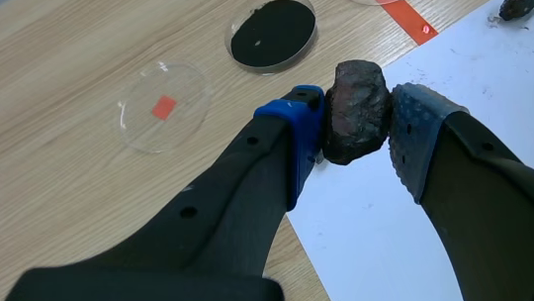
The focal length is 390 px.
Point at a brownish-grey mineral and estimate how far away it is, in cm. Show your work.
Location: (360, 99)
Edge pixels: (326, 110), (390, 114)
Apparent span = √((390 - 326)² + (114 - 110)²) = 64 px
Physical span ≈ 2.1 cm
Depth = focal length · physical span / apparent span = 390 · 2.1 / 64 = 12.8 cm
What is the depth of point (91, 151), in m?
0.35
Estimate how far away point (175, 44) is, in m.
0.39
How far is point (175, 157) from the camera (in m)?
0.33
